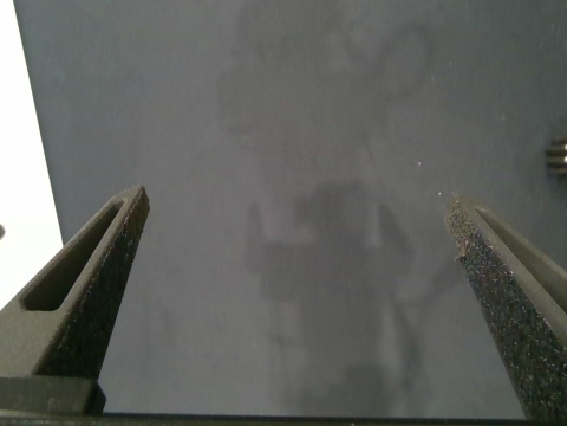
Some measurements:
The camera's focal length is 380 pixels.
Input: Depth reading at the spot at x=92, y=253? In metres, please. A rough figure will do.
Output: 0.09 metres
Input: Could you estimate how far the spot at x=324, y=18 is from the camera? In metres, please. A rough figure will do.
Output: 0.30 metres
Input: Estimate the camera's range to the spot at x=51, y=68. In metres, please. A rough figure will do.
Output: 0.33 metres
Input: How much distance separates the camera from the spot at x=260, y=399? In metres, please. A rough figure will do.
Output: 0.34 metres
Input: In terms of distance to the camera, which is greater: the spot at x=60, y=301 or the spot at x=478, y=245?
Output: the spot at x=478, y=245
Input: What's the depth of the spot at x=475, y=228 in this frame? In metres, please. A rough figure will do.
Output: 0.11 metres
